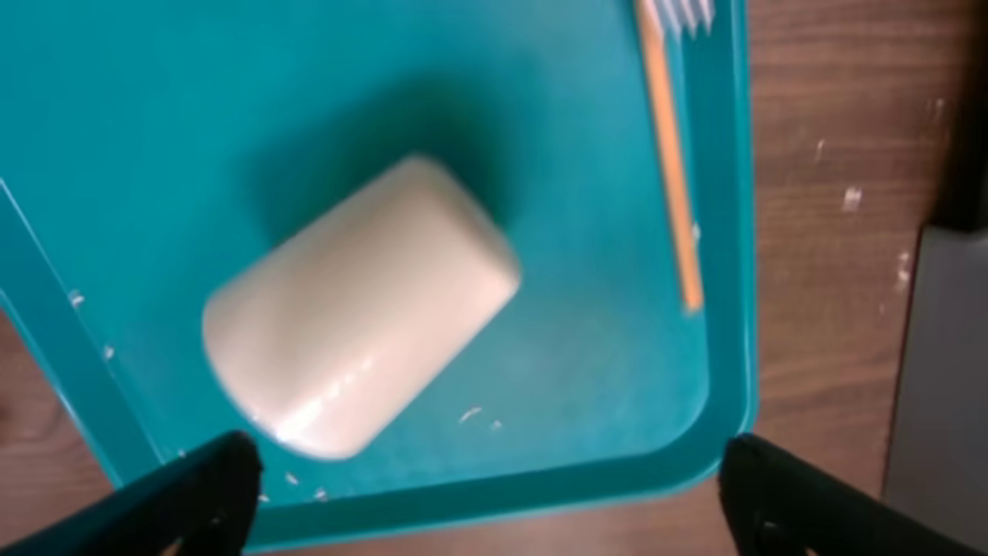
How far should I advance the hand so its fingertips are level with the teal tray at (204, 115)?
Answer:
12.3cm more.
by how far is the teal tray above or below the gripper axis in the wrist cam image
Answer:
Approximately 4.8cm up.
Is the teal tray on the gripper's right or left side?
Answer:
Hmm, left.
